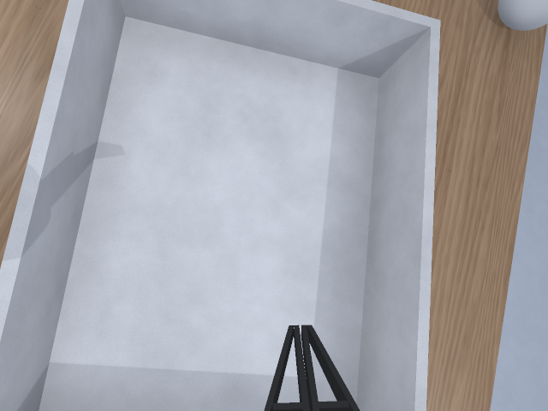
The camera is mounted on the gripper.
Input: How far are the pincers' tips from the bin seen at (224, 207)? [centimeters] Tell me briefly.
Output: 16.1 cm from the fingertips.
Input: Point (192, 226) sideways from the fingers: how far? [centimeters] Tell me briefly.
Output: Close to 6.5 cm to the left.
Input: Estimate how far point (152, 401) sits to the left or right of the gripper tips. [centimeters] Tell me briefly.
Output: About 8.9 cm to the left.
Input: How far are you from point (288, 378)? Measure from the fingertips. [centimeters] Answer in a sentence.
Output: Distance is 16.5 cm.
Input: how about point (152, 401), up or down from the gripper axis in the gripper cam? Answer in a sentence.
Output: Move the hand down.
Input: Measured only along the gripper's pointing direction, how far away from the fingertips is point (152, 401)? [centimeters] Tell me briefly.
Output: Something like 6.5 cm.
